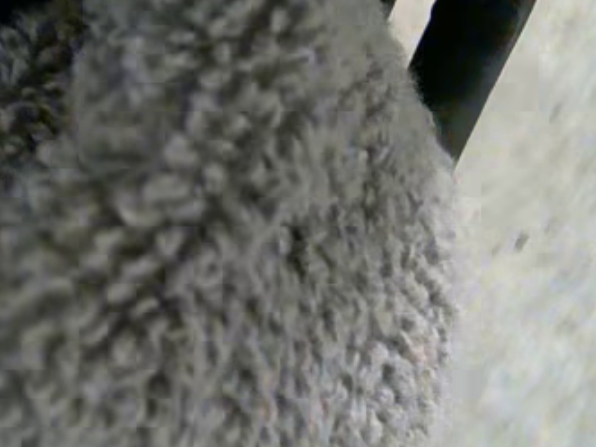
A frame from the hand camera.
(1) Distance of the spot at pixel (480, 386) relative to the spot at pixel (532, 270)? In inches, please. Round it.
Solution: 3 in
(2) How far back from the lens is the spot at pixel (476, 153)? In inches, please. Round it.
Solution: 20 in
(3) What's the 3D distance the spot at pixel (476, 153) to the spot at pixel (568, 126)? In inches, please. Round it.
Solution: 3 in
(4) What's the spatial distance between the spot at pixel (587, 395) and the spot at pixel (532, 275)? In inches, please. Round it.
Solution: 3 in
